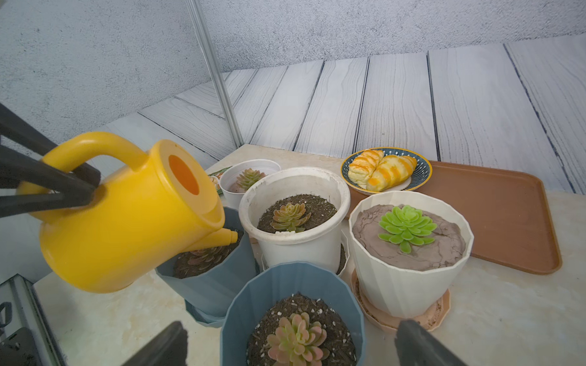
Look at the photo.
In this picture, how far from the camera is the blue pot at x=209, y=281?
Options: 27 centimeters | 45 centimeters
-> 27 centimeters
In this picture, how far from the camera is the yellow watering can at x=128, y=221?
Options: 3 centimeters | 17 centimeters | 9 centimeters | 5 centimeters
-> 17 centimeters
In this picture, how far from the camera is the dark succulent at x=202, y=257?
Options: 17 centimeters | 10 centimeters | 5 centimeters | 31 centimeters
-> 31 centimeters
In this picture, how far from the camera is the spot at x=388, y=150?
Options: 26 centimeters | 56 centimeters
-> 56 centimeters
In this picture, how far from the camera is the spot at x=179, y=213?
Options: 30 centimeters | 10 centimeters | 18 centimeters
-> 18 centimeters
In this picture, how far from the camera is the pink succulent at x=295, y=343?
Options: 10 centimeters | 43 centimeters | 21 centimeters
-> 21 centimeters
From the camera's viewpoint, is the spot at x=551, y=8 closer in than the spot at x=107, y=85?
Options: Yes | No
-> Yes
